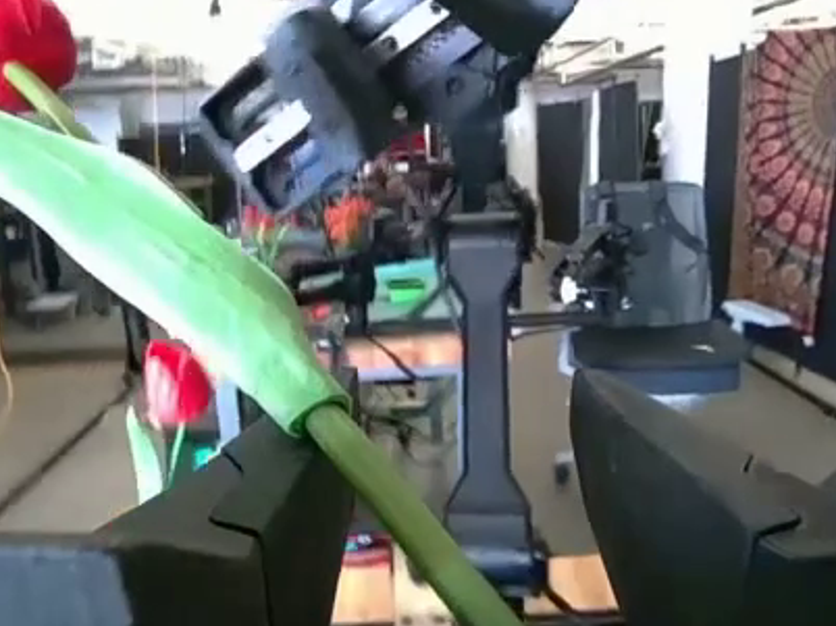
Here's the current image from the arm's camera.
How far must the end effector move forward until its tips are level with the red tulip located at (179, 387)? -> ~0.228 m
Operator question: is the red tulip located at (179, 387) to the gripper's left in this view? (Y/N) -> Y
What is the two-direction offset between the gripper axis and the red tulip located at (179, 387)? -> left by 0.137 m and down by 0.121 m
